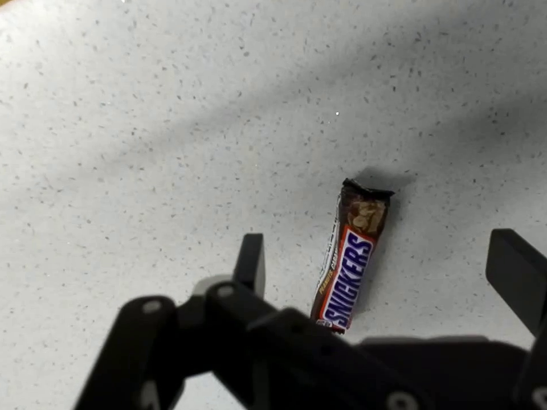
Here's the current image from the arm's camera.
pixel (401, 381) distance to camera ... 73 millimetres
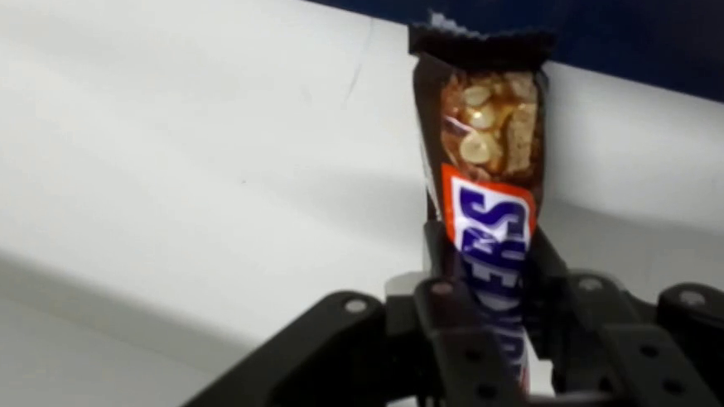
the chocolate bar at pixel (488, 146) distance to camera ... 144 millimetres
